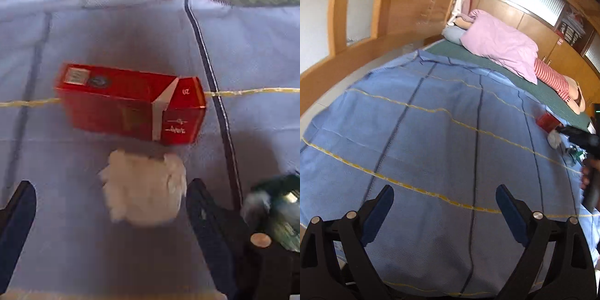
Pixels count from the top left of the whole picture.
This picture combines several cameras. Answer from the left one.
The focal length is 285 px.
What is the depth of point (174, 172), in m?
0.19
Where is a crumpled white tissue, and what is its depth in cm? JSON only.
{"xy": [144, 191], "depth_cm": 18.6}
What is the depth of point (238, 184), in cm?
18.3
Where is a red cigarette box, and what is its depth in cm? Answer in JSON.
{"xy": [133, 103], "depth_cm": 17.2}
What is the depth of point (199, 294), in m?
0.14
